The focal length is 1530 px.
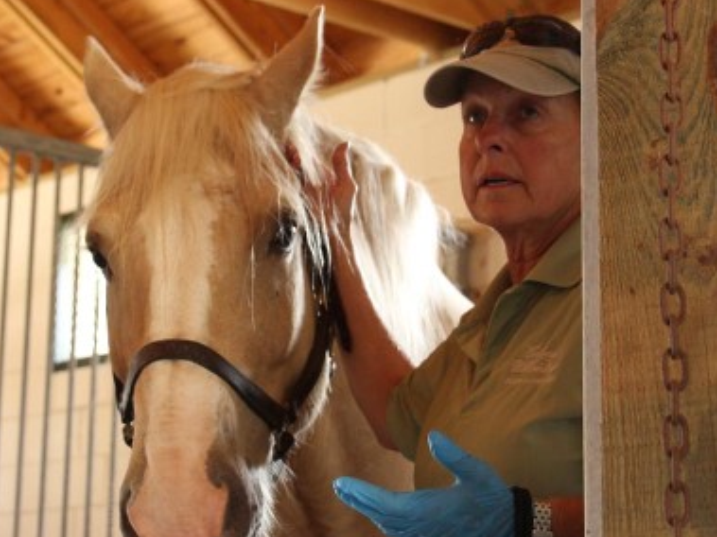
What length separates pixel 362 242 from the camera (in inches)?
88.9

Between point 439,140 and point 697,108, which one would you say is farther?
point 439,140

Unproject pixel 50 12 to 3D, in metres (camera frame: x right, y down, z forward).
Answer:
(-1.21, -1.01, 6.00)

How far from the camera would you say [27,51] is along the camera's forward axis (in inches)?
257

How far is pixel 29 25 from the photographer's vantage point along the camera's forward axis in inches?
244

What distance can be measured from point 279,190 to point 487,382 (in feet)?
1.35

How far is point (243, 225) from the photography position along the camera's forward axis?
77.6 inches

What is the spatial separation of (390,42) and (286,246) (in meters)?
3.42

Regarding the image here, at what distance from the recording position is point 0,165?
716 cm

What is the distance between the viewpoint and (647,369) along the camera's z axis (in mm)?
1076

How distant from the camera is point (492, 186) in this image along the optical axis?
194cm

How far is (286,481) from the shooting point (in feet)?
7.31

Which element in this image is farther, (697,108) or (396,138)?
(396,138)

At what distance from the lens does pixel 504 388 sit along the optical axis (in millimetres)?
1732

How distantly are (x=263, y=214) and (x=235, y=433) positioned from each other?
297mm

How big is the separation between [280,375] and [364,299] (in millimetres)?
215

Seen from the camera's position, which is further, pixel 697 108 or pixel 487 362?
pixel 487 362

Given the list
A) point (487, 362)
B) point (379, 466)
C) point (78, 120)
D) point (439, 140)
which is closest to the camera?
point (487, 362)

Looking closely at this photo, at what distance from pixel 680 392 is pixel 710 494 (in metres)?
0.07

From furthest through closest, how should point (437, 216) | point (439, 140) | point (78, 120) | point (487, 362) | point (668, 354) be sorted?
point (78, 120), point (439, 140), point (437, 216), point (487, 362), point (668, 354)

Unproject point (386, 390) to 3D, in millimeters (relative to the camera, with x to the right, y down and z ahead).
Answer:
(39, 169, 2128)

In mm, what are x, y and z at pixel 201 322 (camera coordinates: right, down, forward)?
(-193, 66, 1882)

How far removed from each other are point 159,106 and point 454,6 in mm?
2880
